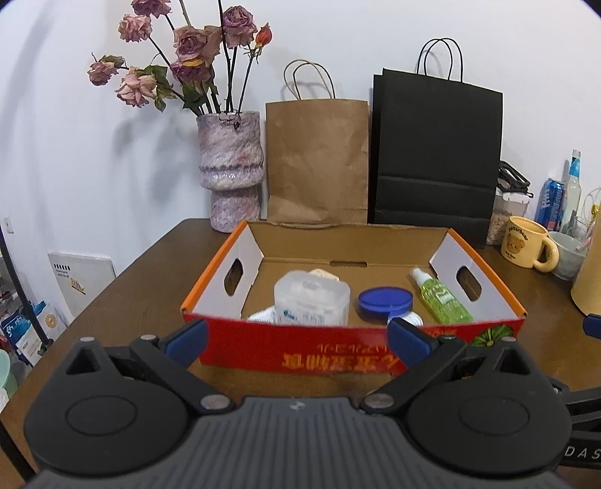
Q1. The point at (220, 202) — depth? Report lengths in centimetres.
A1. 54.6 centimetres or so.

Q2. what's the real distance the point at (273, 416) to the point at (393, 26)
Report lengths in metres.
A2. 0.678 metres

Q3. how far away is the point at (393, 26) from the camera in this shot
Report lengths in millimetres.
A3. About 434 millimetres from the camera.

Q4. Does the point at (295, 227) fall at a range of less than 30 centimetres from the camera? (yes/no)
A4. no

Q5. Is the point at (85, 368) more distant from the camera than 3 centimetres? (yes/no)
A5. yes

